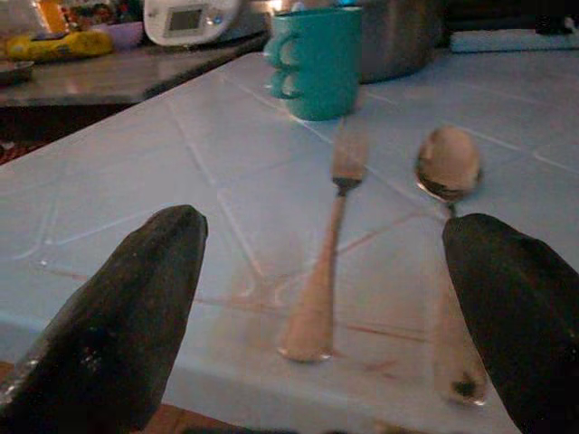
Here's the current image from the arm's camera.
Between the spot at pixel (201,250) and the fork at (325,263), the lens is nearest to the spot at pixel (201,250).
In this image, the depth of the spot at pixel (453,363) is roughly 12.5 cm.
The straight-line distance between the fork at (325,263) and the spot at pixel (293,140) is 16.3 cm.
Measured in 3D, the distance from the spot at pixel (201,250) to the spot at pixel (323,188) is 14.8 cm.
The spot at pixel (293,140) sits 31.4 cm from the camera.
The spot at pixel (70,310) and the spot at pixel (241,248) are 13.2 cm apart.
